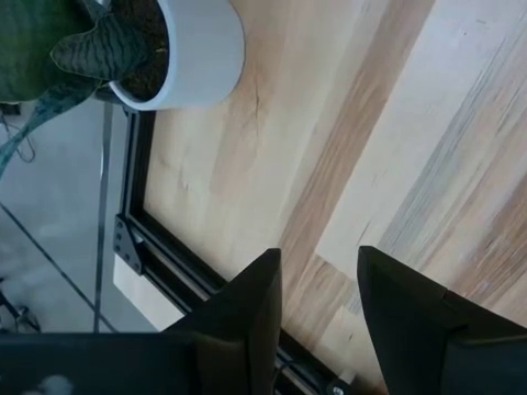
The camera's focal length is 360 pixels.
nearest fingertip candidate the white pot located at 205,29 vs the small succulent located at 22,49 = the small succulent
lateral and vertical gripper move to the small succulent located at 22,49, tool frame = left: 143 mm / up: 67 mm
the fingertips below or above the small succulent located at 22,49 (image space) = below
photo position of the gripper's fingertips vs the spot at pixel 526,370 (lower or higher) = higher
